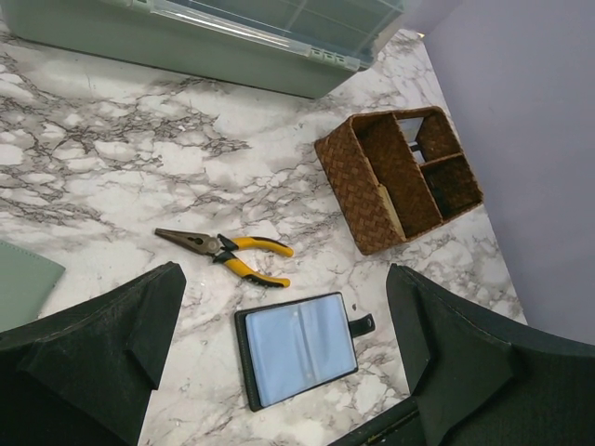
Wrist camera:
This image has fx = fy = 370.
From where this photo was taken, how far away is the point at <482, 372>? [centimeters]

Approximately 7.6 centimeters

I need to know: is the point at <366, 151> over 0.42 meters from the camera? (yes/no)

Yes

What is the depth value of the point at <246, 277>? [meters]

Approximately 0.411 meters

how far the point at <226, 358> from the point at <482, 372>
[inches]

Approximately 13.5 inches

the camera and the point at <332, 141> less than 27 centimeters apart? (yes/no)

No

